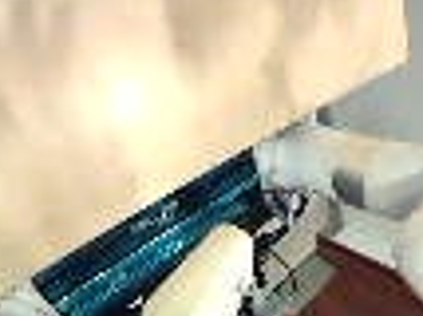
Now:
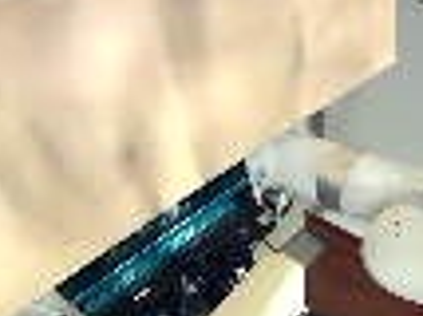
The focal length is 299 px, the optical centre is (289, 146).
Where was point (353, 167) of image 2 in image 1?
[376, 158]
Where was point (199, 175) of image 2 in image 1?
[201, 161]
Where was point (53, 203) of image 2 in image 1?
[31, 174]
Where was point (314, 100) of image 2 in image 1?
[325, 91]
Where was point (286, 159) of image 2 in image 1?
[297, 153]
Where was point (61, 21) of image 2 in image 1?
out of view
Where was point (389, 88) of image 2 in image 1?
[398, 102]
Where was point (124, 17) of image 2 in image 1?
out of view
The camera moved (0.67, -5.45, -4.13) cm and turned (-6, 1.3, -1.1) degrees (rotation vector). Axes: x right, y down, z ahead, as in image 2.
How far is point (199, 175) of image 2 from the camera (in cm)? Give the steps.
Same point in image 1: (201, 161)
Lens distortion: small
Without the rotation = (201, 161) rotated by (6, -1.3, 1.1) degrees = (194, 128)
Parallax in y = 128 - 175 = -47 px
Pixels from centre = 128 - 146 = -18 px
Depth = (focal length * move down - pixels from centre * move ahead) / parallax = (299 * (-5.45) - (-18) * (-4.13)) / (-47) = (-1629.55 - 74.34) / (-47) = -1703.89 / (-47) = 36.3 cm
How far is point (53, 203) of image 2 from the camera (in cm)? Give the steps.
Same point in image 1: (31, 174)
Lens distortion: too large to triangulate
Estimated depth: about 23.1 cm
